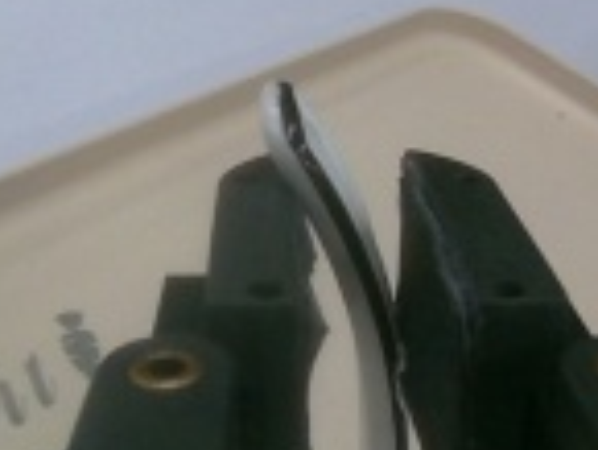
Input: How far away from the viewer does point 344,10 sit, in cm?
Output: 38.1 centimeters
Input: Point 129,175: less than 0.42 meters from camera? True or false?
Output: true
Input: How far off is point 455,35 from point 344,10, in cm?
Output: 4.9 centimeters
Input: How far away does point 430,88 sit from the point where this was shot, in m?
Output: 0.348 meters
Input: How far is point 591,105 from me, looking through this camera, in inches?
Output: 14.6 inches
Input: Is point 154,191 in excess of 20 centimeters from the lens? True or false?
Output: true
